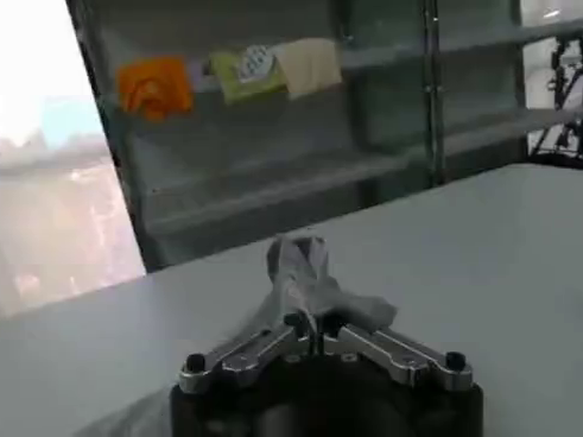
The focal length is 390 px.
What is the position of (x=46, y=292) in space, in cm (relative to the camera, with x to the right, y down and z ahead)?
(-101.3, 30.7, 160.4)

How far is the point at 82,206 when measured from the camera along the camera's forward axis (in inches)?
61.57

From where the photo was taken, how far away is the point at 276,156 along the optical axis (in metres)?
1.586

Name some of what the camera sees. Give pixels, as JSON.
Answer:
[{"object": "grey cloth", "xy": [300, 276]}]

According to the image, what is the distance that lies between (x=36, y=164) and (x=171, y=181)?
532 millimetres

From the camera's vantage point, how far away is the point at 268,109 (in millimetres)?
1532

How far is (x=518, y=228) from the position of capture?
548mm

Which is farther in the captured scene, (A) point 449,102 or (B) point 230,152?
(A) point 449,102

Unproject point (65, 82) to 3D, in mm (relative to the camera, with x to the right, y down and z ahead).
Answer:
(-837, -505, 1446)

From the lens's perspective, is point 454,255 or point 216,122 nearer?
point 454,255

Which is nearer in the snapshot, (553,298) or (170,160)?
(553,298)

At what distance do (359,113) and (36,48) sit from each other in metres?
1.232

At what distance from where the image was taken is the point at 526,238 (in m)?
0.516

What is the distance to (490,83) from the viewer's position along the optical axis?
1.898m

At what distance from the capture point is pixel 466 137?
61.59 inches

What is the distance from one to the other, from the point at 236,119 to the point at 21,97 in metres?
0.782

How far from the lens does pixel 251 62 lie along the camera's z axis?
111.6 centimetres

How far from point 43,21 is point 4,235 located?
0.810 meters
